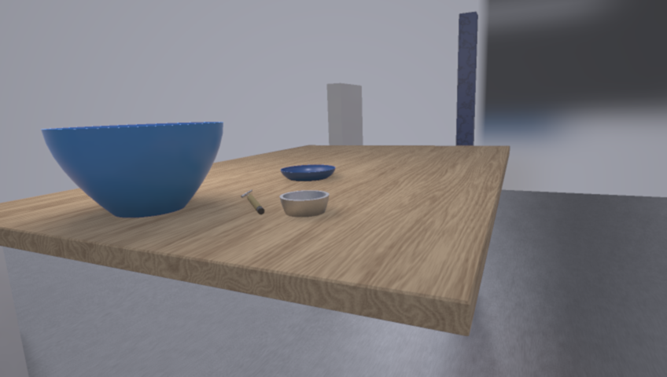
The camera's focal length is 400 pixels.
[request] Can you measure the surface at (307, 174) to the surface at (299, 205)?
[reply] 287 mm
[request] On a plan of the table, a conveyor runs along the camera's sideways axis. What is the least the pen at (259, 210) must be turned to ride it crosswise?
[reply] 20 deg
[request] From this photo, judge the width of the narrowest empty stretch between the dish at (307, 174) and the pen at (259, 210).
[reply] 155 mm
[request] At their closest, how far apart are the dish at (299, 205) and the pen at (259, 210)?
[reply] 27 mm
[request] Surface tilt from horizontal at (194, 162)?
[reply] 65 deg
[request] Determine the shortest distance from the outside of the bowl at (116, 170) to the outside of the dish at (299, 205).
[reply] 127 mm
